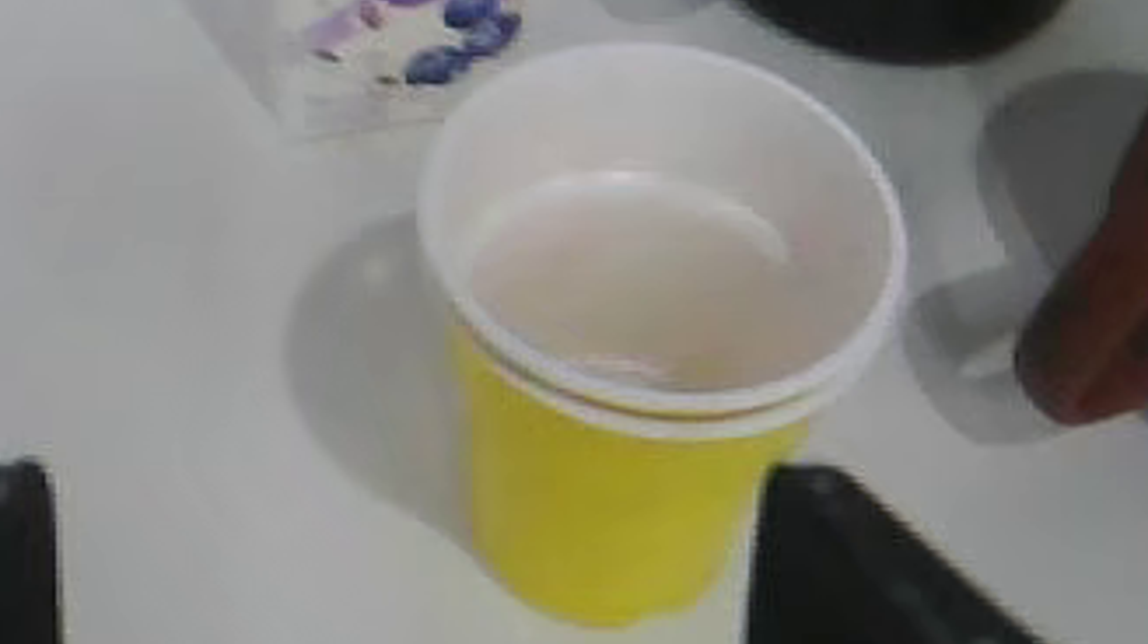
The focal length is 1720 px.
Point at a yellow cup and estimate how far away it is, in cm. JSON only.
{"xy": [614, 481], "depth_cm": 25.4}
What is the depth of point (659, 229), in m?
0.29
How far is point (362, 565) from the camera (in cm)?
30.7
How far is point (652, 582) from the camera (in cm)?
28.6
